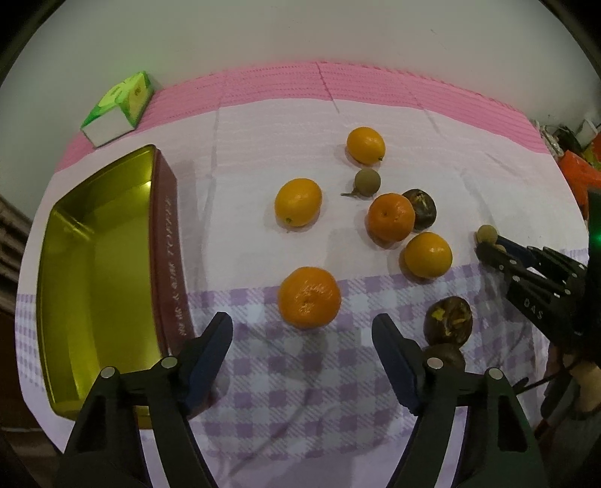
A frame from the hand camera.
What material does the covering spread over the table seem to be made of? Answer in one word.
Fabric

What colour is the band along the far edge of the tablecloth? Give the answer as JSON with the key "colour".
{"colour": "pink"}

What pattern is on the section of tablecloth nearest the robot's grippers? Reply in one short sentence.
It has a checked gingham pattern.

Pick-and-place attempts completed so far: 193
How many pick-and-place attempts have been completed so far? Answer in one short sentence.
So far, 193 pick-and-place attempts have been completed.

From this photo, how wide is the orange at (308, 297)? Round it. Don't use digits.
Four centimetres

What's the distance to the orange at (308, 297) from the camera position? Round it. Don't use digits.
Fourteen centimetres

